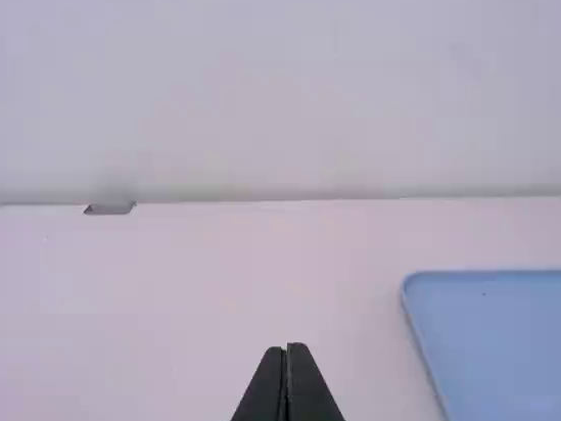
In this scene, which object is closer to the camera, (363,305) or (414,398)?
(414,398)

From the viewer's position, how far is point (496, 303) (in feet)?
1.26

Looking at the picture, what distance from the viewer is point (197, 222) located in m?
0.54

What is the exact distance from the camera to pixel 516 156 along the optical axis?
1.899 feet

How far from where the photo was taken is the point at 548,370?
0.32 m

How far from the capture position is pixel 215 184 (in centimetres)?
60.0

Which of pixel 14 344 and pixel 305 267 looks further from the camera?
pixel 305 267

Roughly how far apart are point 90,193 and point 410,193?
484 mm

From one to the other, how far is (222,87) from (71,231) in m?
0.27

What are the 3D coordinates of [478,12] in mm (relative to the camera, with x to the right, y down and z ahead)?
(241, -241, 486)

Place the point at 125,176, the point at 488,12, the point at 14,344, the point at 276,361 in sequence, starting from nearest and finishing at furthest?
the point at 276,361 < the point at 14,344 < the point at 488,12 < the point at 125,176

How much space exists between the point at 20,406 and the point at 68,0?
1.444 feet

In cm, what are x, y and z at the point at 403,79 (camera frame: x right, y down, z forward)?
(16.1, -17.2, 52.5)

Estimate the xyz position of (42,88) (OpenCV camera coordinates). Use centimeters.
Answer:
(-31.3, -16.0, 53.1)

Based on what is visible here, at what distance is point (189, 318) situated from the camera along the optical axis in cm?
38.2

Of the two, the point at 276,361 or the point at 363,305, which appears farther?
the point at 363,305

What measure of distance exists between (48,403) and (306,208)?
36.8 centimetres

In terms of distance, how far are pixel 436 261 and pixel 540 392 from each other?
0.18 meters

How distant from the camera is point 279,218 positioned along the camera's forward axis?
541 millimetres

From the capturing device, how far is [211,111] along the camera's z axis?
0.55m

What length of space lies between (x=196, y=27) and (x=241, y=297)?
331 millimetres

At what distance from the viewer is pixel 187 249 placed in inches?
18.93

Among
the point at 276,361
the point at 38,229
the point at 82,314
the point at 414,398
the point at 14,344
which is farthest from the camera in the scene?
the point at 38,229
